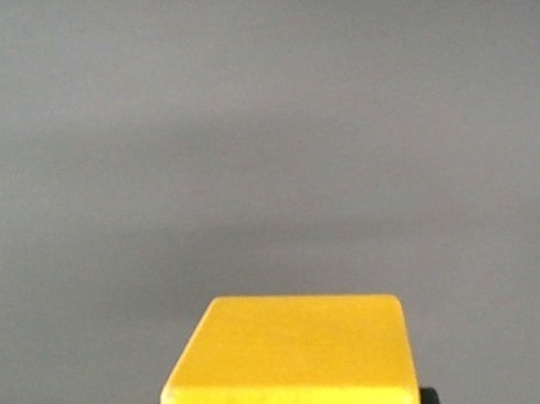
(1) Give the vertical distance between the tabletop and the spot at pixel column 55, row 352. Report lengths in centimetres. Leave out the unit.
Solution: 0.0
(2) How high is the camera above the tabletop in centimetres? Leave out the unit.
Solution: 34.1
